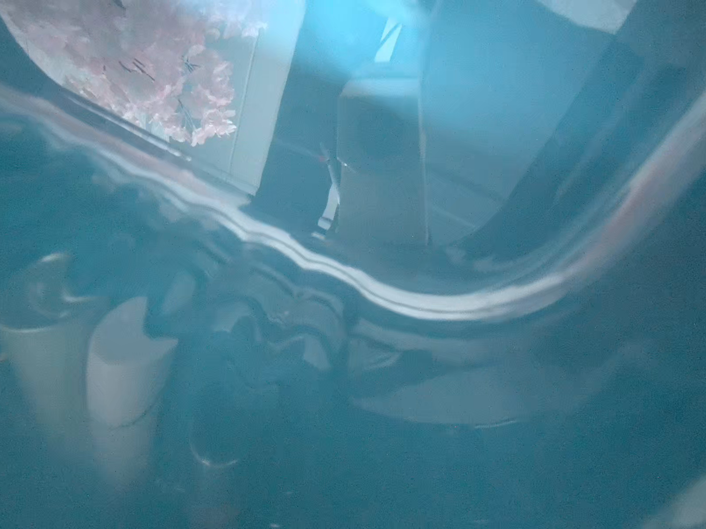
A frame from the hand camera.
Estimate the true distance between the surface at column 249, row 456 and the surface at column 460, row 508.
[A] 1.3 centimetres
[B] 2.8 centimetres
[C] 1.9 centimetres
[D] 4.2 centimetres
[D]
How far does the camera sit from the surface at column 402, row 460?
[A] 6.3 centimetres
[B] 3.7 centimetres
[A]
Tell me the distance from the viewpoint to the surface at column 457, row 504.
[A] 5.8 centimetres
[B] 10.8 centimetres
[A]
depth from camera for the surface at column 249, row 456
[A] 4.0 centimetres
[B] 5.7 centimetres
[B]
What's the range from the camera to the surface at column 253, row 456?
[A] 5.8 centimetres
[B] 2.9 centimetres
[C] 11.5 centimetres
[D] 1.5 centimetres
[A]
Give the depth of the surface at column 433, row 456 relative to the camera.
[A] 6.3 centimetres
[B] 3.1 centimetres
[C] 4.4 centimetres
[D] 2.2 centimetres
[A]
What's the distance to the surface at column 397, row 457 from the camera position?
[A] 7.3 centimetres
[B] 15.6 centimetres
[A]
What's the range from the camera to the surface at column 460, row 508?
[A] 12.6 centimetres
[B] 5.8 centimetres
[B]
